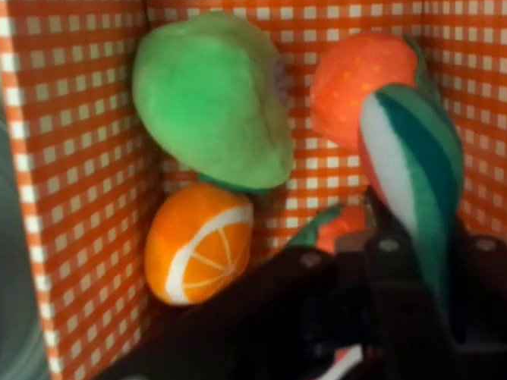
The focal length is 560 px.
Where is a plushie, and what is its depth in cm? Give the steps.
Position in the image: (204, 85)
Endpoints: (141, 118), (280, 92)
Apparent size = √((280 − 141)² + (118 − 92)²) = 141 px
Real size ≈ 5.7 cm
Distance from the camera = focal length × real size / apparent size = 560 × 5.7 / 141 = 22.6 cm
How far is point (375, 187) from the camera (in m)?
0.15
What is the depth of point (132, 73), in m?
0.23
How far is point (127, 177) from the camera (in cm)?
23.9
